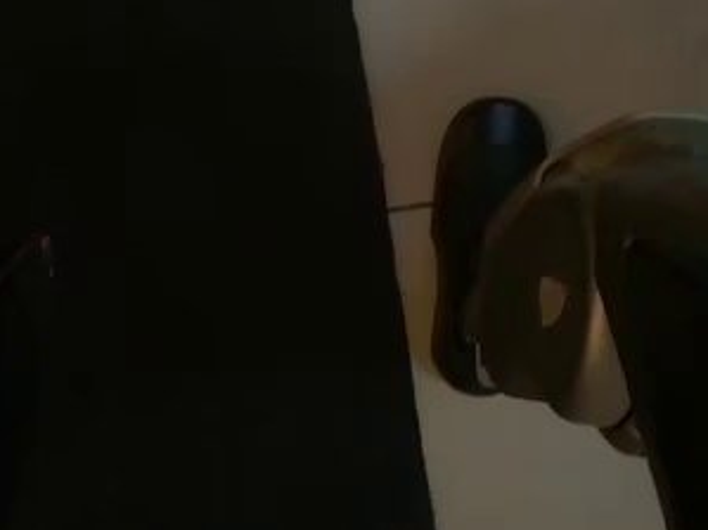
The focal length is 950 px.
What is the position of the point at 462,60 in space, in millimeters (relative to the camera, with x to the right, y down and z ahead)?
(68, -130, 599)

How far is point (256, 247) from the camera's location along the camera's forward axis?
0.620 metres

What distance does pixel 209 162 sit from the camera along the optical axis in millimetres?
606

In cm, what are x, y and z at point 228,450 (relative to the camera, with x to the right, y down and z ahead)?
(-8.5, 12.4, 64.5)

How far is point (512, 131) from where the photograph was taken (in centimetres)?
59.1

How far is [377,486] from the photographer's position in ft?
2.159

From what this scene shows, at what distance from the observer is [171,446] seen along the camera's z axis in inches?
25.23

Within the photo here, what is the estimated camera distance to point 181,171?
1.988 feet

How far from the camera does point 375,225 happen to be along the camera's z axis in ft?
2.044

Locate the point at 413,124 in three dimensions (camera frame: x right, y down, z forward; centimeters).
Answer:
(3.7, -9.1, 60.7)

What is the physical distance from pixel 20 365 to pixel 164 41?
0.525 metres

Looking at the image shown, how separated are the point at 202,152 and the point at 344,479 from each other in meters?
0.240

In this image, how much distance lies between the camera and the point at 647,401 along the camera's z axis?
0.105 m

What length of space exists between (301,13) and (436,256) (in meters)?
0.181

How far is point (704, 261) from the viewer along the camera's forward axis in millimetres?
97
